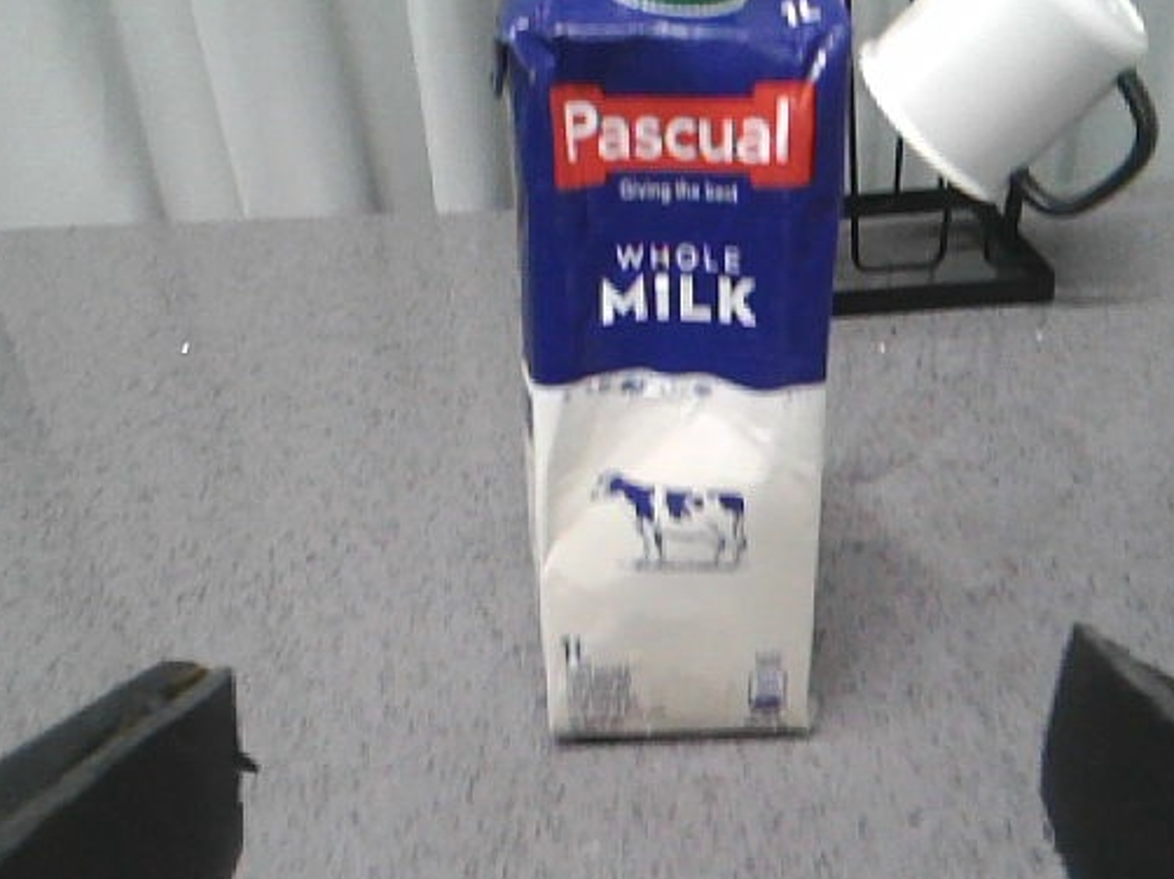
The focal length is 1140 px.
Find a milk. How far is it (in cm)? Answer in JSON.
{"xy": [677, 129], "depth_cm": 23.7}
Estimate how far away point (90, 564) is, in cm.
41.6
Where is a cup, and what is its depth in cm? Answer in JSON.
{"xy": [1009, 47], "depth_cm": 45.8}
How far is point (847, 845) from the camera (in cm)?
29.3
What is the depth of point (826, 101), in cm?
23.4
